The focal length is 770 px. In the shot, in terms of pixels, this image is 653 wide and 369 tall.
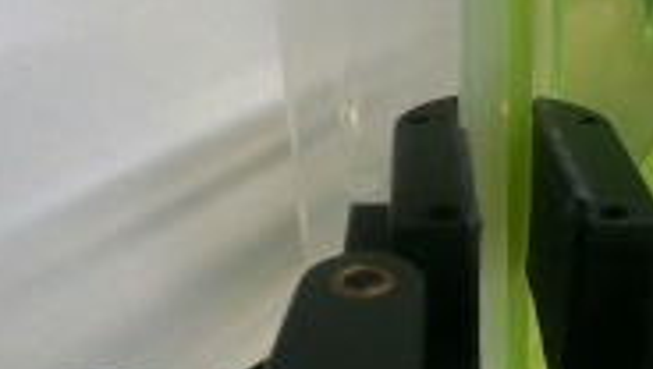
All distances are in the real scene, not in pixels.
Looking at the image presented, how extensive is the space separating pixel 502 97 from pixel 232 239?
0.351 ft

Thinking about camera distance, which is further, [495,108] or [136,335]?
[136,335]

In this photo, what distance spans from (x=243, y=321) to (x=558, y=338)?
113 millimetres

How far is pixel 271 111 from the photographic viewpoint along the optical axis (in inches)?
8.79

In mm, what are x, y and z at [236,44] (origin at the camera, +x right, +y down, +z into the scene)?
(-25, -40, 225)

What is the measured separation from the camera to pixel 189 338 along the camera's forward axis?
0.179 meters

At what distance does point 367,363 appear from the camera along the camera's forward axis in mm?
63

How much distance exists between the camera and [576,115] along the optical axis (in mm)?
102

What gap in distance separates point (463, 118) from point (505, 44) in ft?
0.040

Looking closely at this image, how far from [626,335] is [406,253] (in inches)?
1.01

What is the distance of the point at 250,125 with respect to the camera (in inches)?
8.50

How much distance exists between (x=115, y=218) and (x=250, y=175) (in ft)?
0.133

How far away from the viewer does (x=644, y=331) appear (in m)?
0.079

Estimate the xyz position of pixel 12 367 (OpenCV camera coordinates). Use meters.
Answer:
(-0.058, 0.034, 0.155)

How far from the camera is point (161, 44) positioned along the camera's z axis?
0.685ft

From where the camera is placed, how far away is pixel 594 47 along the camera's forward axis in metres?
0.192

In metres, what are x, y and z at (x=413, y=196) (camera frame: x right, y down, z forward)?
(0.010, 0.001, 0.087)

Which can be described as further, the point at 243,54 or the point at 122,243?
the point at 243,54

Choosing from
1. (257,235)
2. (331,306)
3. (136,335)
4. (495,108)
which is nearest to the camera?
(331,306)

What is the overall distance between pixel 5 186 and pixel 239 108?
0.219ft

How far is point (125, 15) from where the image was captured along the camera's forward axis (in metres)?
0.205

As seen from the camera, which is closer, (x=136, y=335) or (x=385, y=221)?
(x=385, y=221)

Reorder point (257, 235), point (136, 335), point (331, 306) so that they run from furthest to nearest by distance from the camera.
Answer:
point (257, 235) > point (136, 335) > point (331, 306)
